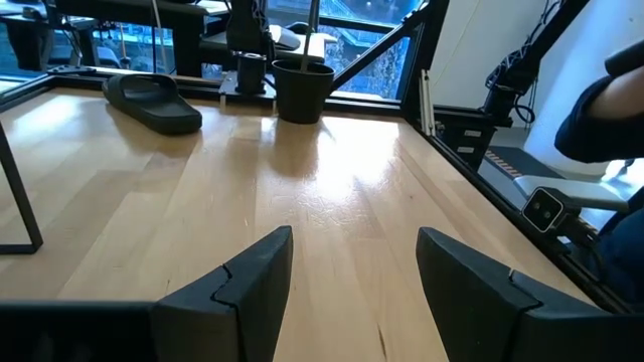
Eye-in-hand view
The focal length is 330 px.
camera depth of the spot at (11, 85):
55.6 centimeters
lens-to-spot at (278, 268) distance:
8.3 centimeters
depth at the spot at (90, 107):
55.6 centimeters
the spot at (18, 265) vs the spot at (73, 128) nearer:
the spot at (18, 265)
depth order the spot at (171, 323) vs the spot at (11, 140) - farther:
the spot at (11, 140)
